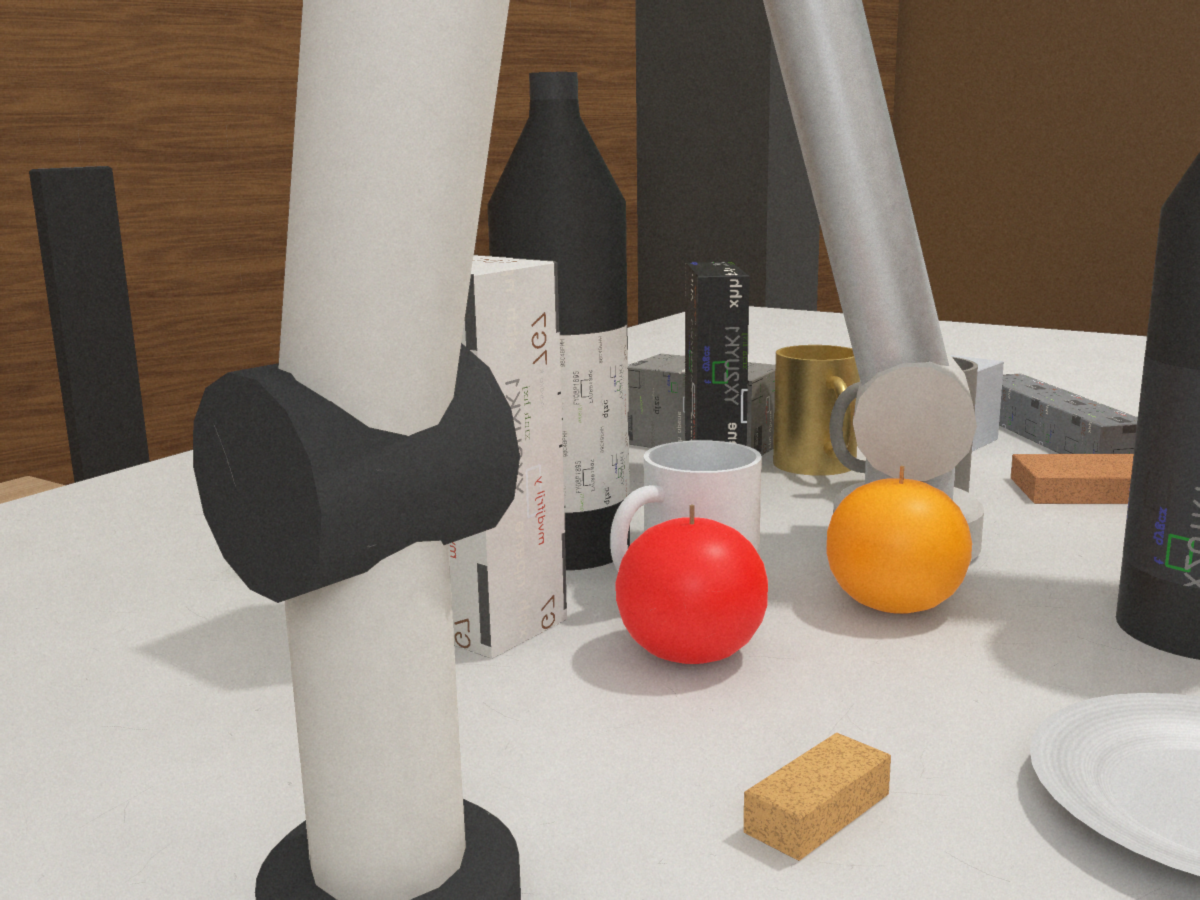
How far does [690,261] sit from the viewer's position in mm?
2317

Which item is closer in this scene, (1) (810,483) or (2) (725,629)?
(2) (725,629)

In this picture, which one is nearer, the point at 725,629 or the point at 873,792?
the point at 873,792

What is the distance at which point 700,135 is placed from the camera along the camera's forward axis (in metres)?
2.240

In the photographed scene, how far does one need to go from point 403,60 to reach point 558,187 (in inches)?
16.29

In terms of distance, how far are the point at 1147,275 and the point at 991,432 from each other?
324.3 centimetres

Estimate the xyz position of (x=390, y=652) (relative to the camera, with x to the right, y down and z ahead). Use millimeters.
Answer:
(-65, 62, 357)

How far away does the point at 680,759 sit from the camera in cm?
52.8

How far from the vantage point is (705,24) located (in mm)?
2181

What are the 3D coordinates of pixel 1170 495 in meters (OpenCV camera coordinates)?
(0.300, 0.024, 0.608)

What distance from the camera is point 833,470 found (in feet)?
3.111

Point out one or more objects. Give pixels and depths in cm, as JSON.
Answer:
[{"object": "box", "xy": [1064, 418], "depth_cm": 98.5}]

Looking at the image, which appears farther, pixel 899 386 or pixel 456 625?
pixel 899 386

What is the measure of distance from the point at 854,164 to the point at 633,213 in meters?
3.379

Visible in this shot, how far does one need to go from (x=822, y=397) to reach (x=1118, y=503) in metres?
0.233

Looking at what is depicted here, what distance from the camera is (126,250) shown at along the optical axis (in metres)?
3.107

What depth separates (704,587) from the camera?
58.3cm

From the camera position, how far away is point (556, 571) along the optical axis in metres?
0.664
